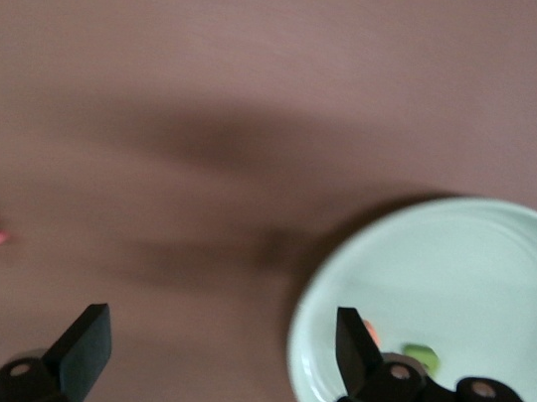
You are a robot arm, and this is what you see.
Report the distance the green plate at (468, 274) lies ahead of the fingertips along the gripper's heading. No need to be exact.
8 centimeters
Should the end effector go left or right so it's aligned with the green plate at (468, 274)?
right
